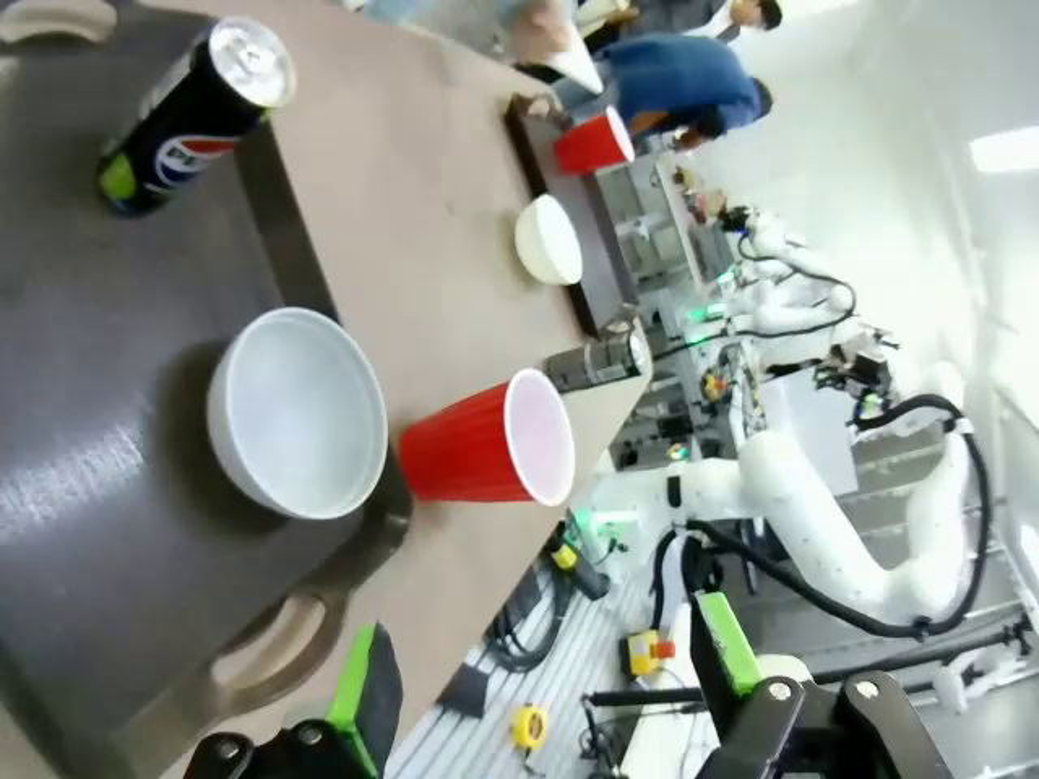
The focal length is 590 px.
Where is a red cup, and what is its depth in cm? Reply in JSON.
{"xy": [495, 447], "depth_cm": 37.2}
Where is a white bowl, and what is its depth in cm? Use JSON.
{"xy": [294, 409], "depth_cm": 32.2}
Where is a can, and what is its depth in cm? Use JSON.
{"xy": [236, 73], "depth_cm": 20.1}
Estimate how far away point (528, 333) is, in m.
0.672
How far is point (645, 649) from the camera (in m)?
1.054
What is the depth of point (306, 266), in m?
0.352
